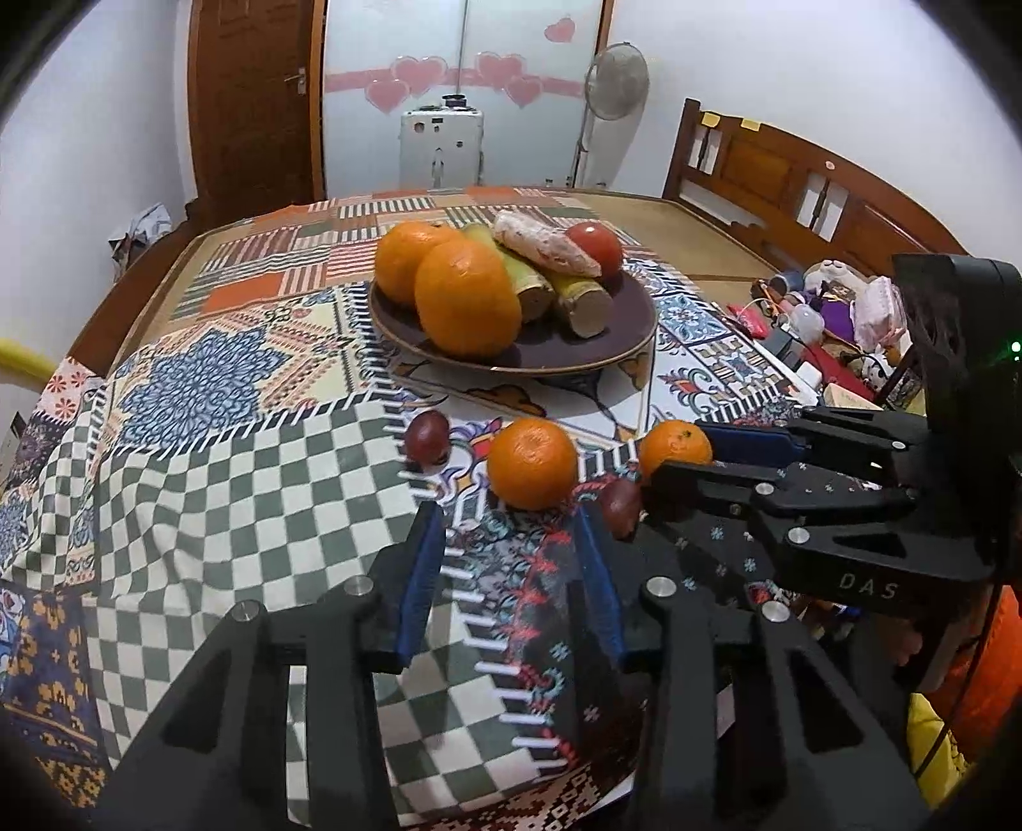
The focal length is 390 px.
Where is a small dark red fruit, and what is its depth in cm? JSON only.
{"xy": [427, 442], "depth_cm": 16.9}
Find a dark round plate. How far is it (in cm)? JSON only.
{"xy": [544, 347], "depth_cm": 23.3}
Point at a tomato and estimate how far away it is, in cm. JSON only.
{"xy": [594, 238], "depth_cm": 26.4}
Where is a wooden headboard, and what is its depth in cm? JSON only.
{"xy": [768, 171], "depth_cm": 99.0}
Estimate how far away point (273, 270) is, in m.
0.69
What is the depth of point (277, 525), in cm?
14.3
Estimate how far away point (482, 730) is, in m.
0.10
